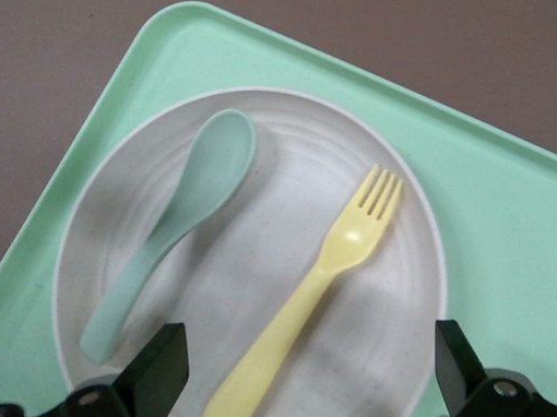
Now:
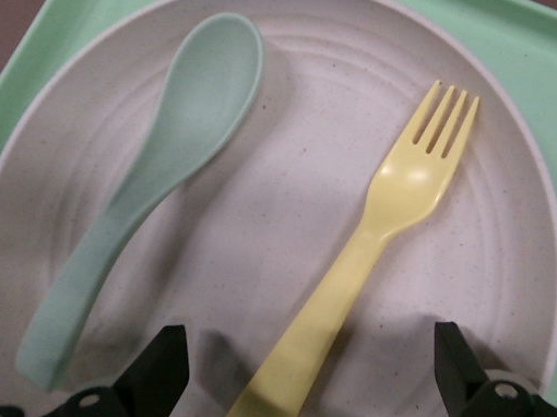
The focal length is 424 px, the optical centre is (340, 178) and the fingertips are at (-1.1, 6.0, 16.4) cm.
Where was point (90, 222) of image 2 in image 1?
[132, 248]
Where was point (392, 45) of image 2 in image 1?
[347, 136]
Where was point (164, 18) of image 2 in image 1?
[188, 109]
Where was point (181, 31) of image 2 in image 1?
[200, 117]
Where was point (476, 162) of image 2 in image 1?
[401, 223]
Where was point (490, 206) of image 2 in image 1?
[409, 256]
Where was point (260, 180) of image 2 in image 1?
[251, 226]
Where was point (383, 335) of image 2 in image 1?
[329, 342]
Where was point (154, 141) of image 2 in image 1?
[179, 195]
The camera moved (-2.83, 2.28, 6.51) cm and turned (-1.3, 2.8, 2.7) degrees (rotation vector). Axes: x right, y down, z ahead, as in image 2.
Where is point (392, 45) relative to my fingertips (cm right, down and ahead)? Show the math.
Same point in image 1: (347, 136)
Lens distortion: small
With the camera's turn undone = (347, 136) rotated by (1.3, -2.8, -2.7) degrees = (324, 126)
Parallax in y = 126 - 45 = 81 px
Pixels from centre = 126 - 178 = -52 px
Depth = (focal length × move down - pixels from centre × move ahead) / parallax = (424 × 2.28 - (-52) × 6.51) / 81 = (966.72 - (-338.52)) / 81 = 1305.24 / 81 = 16.1 cm
Right of the camera = (x - centre x) × depth / focal length = (392 - 340) × 16.1 / 424 = 2.0 cm
Down from the camera = (y - centre y) × depth / focal length = (45 - 178) × 16.1 / 424 = -5.1 cm
Offset = (right, down, depth) - fingertips = (2.0, -5.1, 16.1) - (-1.1, 6.0, 16.4) = (3.1, -11.1, -0.3) cm
Would the fingertips close on that exact spot? no
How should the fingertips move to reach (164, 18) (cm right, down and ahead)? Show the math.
Same point in image 1: (188, 109)
Lens distortion: small
With the camera's turn undone = (188, 109) rotated by (1.3, -2.8, -2.7) degrees = (160, 106)
Parallax in y = 106 - 18 = 88 px
Pixels from centre = 106 - 178 = -72 px
Depth = (focal length × move down - pixels from centre × move ahead) / parallax = (424 × 2.28 - (-72) × 6.51) / 88 = (966.72 - (-468.72)) / 88 = 1435.44 / 88 = 16.3 cm
Right of the camera = (x - centre x) × depth / focal length = (164 - 340) × 16.3 / 424 = -6.8 cm
Down from the camera = (y - centre y) × depth / focal length = (18 - 178) × 16.3 / 424 = -6.2 cm
Offset = (right, down, depth) - fingertips = (-6.8, -6.2, 16.3) - (-1.1, 6.0, 16.4) = (-5.7, -12.2, -0.1) cm
Would the fingertips close on that exact spot? no
